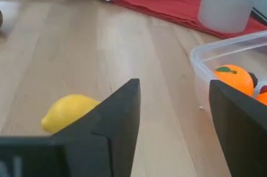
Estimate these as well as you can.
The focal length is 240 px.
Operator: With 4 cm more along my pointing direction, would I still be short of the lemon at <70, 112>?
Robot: Yes
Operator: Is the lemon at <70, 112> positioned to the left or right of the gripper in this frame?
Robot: Left
